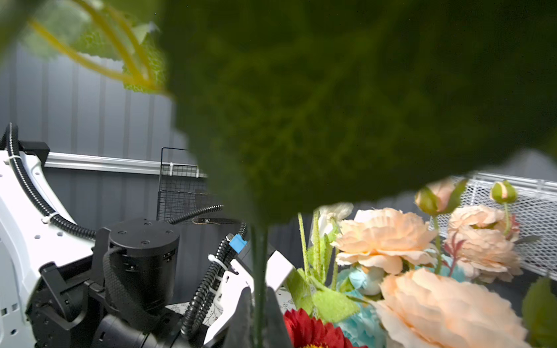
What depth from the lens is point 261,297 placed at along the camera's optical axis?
0.246 feet

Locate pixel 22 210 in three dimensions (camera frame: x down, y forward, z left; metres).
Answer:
(0.038, 0.222, 0.283)

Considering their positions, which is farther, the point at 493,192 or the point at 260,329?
the point at 493,192

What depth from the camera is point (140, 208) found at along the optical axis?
604mm

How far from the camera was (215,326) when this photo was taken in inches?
7.29

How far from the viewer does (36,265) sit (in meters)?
0.200

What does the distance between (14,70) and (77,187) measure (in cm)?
27.6

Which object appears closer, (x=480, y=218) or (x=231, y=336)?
(x=231, y=336)

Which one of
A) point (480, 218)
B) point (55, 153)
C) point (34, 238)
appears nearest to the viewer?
point (34, 238)

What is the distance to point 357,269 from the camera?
17.6cm

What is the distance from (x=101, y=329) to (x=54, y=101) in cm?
57.2

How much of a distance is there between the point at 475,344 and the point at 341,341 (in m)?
0.082

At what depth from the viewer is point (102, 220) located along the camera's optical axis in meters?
0.568

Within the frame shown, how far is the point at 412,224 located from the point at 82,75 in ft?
2.334

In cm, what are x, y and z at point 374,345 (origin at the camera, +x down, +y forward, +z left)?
(11.8, 17.2, -6.9)

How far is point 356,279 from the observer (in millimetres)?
175

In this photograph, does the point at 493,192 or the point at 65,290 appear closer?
the point at 65,290

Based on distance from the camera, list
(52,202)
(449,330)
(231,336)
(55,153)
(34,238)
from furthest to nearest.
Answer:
(55,153) → (52,202) → (34,238) → (449,330) → (231,336)

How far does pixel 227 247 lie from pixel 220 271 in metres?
0.021

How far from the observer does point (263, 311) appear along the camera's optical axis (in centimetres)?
7.5

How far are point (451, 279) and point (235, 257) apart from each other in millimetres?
157

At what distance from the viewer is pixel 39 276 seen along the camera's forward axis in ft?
0.637

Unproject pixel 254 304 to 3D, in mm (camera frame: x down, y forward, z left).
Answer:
(41, 75, 8)
